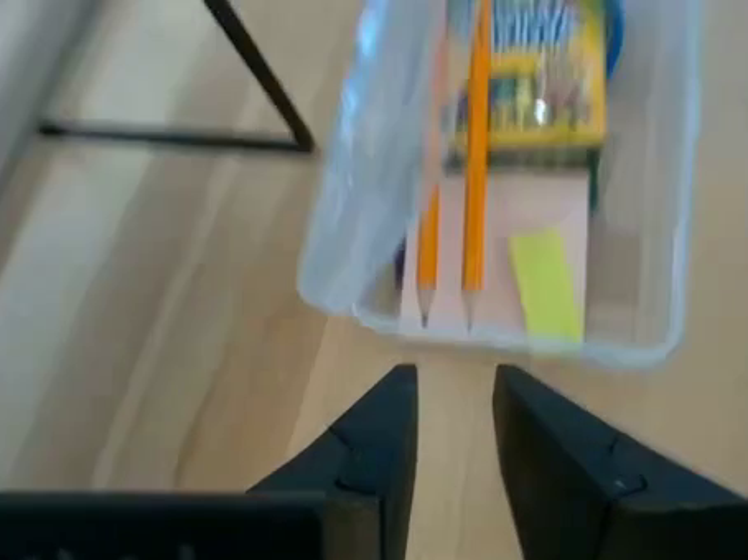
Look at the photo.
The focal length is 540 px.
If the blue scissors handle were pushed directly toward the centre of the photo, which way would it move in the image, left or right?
left
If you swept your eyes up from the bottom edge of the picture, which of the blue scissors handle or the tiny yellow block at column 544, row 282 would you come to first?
the tiny yellow block
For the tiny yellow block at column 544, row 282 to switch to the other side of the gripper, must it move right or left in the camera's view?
left
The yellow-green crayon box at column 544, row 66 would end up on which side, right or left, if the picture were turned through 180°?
left
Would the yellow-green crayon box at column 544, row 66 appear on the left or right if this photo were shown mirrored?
left
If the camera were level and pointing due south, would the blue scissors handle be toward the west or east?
west
